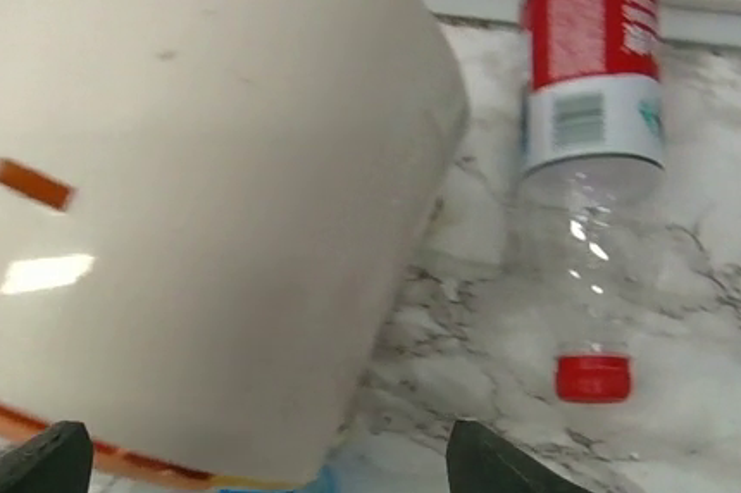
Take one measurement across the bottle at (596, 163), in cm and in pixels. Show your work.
Actual size ≈ 5.8 cm
Edge pixels: (524, 163), (662, 163)
Size in the image = 662 − 524 = 138 px
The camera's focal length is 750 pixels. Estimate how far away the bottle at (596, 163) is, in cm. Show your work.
Depth = focal length × actual size / size in the image = 750 × 5.8 / 138 = 31.5 cm
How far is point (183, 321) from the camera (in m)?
0.209
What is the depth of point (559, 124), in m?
0.322
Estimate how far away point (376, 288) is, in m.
0.284
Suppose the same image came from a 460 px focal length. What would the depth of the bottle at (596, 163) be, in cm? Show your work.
Depth = focal length × actual size / size in the image = 460 × 5.8 / 138 = 19.3 cm
